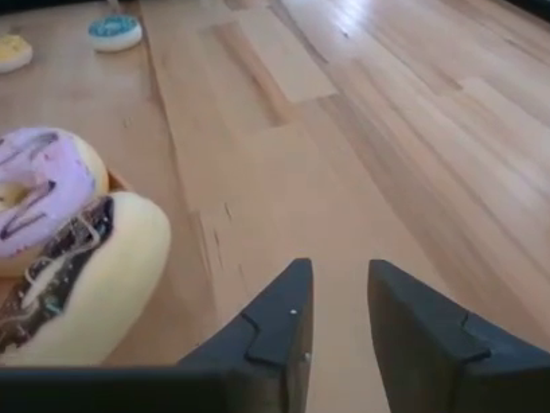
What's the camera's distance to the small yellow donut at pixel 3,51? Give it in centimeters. 40.3 centimeters from the camera.
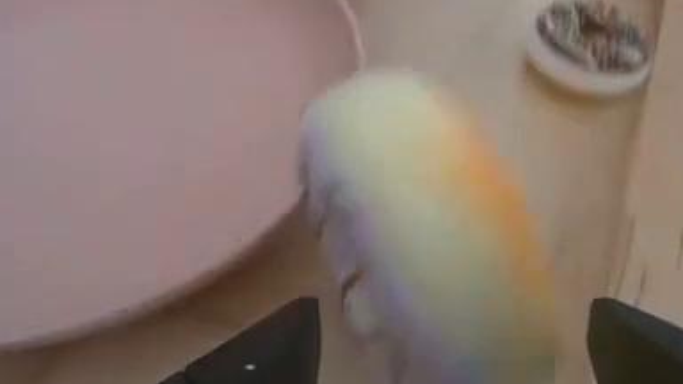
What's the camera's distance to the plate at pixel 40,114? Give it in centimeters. 21.2 centimeters from the camera.
